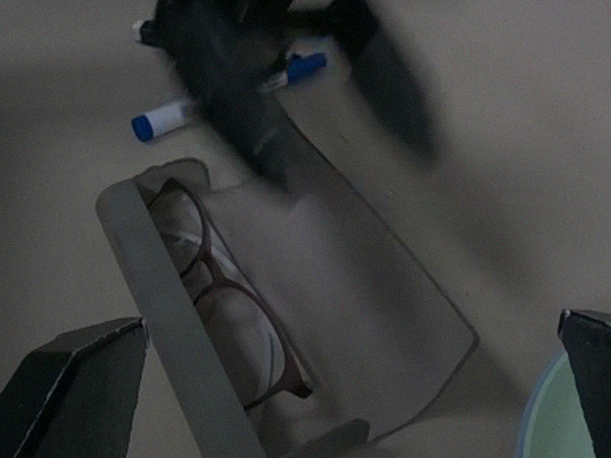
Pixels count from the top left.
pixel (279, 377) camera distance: 25 centimetres
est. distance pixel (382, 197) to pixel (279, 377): 12 centimetres
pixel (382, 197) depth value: 33 centimetres
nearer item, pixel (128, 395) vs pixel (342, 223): pixel (128, 395)
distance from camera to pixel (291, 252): 30 centimetres
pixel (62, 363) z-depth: 7 centimetres
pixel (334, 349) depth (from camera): 27 centimetres
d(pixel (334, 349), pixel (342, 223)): 7 centimetres
